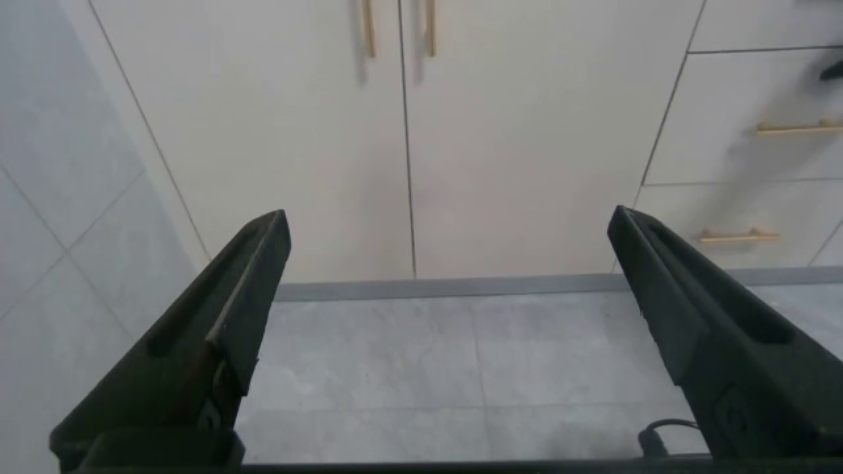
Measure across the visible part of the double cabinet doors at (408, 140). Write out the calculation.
Actual span ≈ 82.8 cm
Edges: (157, 140), (655, 140)
Span in pixels = 655 − 157 = 498 px
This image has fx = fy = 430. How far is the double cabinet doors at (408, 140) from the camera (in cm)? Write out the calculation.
Distance from the camera = focal length × actual span ÷ span in pixels = 430 × 82.8 ÷ 498 = 71.5 cm
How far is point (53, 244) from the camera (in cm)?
53.4
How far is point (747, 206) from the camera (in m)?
0.831
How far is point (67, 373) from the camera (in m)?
0.551
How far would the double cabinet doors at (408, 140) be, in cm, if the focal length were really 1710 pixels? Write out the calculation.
Distance from the camera = focal length × actual span ÷ span in pixels = 1710 × 82.8 ÷ 498 = 284.3 cm
